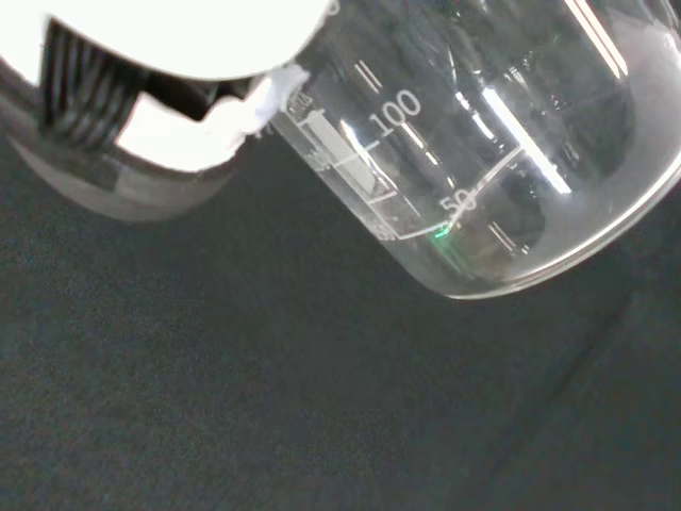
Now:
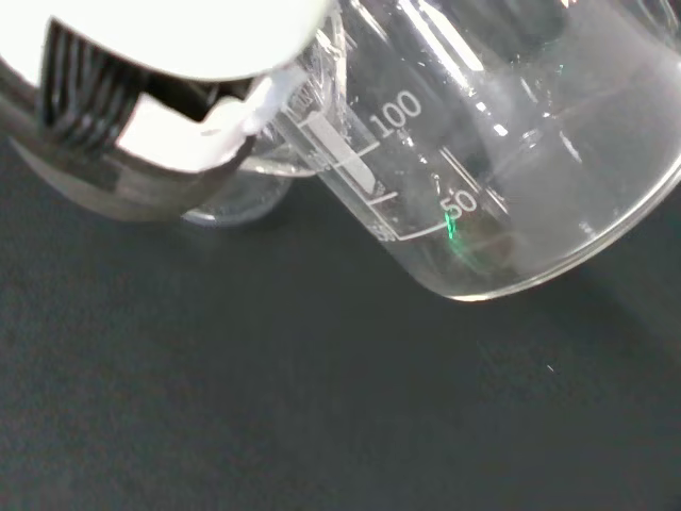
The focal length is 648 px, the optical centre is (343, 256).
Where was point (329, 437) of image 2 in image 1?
[270, 298]
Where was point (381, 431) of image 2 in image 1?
[320, 291]
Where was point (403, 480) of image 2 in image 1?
[341, 335]
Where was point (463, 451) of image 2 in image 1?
[395, 307]
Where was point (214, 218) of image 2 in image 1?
hidden
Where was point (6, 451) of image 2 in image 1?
out of view
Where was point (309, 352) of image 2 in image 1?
[248, 217]
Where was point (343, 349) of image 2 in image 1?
[282, 214]
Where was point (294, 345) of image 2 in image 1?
[232, 210]
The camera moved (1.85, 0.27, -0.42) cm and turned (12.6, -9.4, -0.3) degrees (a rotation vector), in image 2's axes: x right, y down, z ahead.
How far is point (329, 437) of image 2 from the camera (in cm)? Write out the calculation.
In image 1: (270, 298)
Lens distortion: small
With the camera's turn undone = (270, 298) rotated by (-12.6, 9.4, 0.3) degrees = (376, 445)
Shift in x = 376 - 329 = 47 px
Pixels from centre = 376 - 343 = 33 px
Depth = (focal length · move right - pixels from centre · move ahead) / shift = (648 · 1.85 - 33 · (-0.42)) / 47 = (1198.8 - (-13.86)) / 47 = 1212.66 / 47 = 25.8 cm
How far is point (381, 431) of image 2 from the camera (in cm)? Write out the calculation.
In image 1: (320, 291)
Lens distortion: small
With the camera's turn undone = (320, 291) rotated by (-12.6, 9.4, 0.3) degrees = (428, 439)
Shift in x = 428 - 381 = 47 px
Pixels from centre = 428 - 343 = 85 px
Depth = (focal length · move right - pixels from centre · move ahead) / shift = (648 · 1.85 - 85 · (-0.42)) / 47 = (1198.8 - (-35.7)) / 47 = 1234.5 / 47 = 26.3 cm
